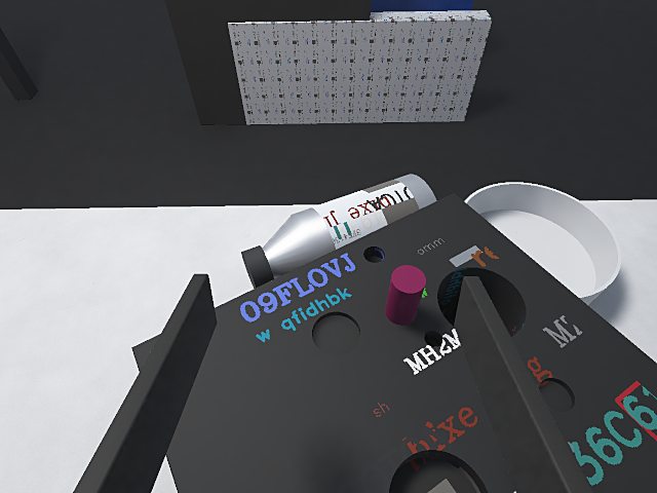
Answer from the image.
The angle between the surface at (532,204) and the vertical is 3 deg.
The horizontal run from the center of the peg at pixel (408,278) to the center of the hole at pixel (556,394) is 7.4 cm.
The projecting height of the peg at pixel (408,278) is 2.8 cm.
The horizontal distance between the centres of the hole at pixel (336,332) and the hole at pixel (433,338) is 4.5 cm.
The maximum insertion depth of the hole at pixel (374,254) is 0.9 cm.
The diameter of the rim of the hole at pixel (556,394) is 1.4 cm.
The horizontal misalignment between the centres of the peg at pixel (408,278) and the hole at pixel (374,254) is 3.7 cm.
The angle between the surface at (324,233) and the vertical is 66 deg.
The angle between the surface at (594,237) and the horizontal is 87 deg.
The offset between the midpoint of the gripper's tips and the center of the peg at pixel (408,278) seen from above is 5.1 cm.
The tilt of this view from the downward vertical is 40 deg.
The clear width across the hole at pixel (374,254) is 1.2 cm.
